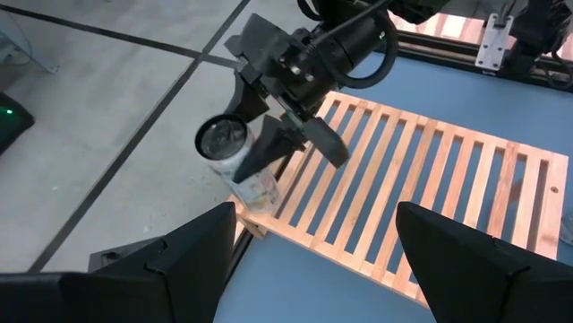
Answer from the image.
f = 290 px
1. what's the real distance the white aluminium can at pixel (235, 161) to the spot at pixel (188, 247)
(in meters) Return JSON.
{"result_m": 0.226}
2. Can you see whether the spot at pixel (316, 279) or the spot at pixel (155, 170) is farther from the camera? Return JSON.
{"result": "spot at pixel (155, 170)"}
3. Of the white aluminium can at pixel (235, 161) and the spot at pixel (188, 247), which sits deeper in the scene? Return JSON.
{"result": "white aluminium can at pixel (235, 161)"}
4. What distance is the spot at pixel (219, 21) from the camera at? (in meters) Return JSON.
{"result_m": 2.097}
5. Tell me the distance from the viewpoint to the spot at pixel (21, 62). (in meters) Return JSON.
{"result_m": 2.245}
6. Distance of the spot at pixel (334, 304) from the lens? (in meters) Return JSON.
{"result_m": 0.471}
